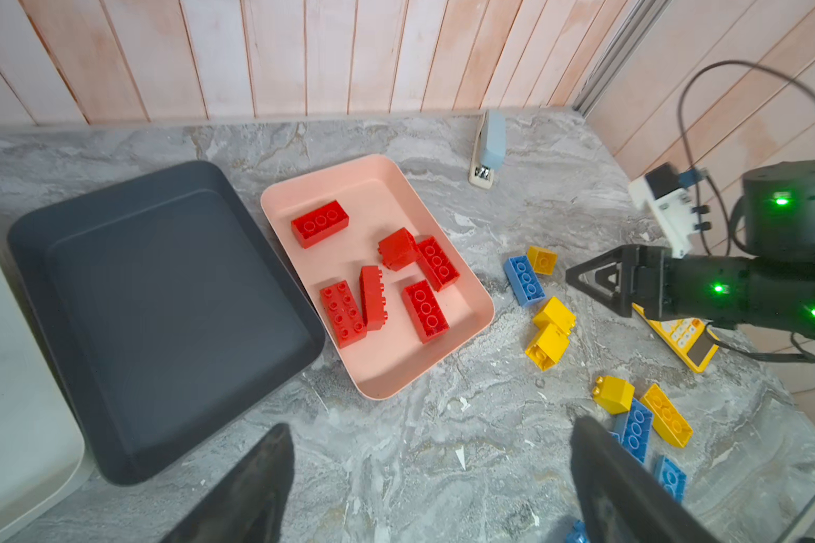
### Scanning the photo from the right edge inward, does the red lego @ (x=322, y=222) show up later than the blue brick @ (x=518, y=268)?
yes

### To bring the blue brick @ (x=518, y=268) horizontally closer to the red lego @ (x=322, y=222), is moving it leftward in the image the wrong way?
no

